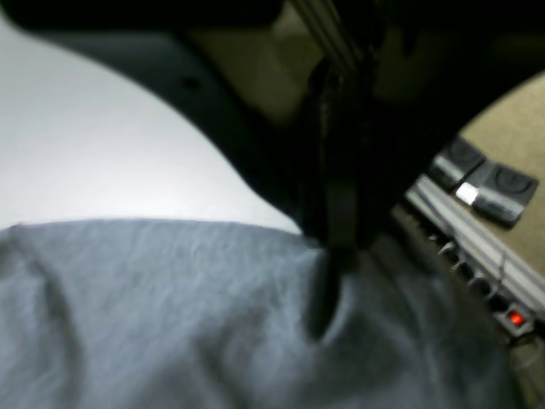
**Question:** depth from camera for the point at (469, 140)
Tell me briefly.
**Answer:** 0.811 meters, roughly.

**Question:** Could you estimate how far the point at (476, 154) is from the camera? Tell me briefly.
**Answer:** Around 0.767 meters.

**Question:** How far is the power strip at (488, 285) away from the point at (469, 140)? Tell me briefly.
**Answer:** approx 0.336 meters

**Question:** Please compare the point at (427, 231) and the point at (518, 299) and say which is nearer to the camera. Tell me briefly.
**Answer:** The point at (518, 299) is nearer.

**Question:** Distance of the power strip at (488, 285) from the lens? Tell me briefly.
**Answer:** That's 0.693 meters.

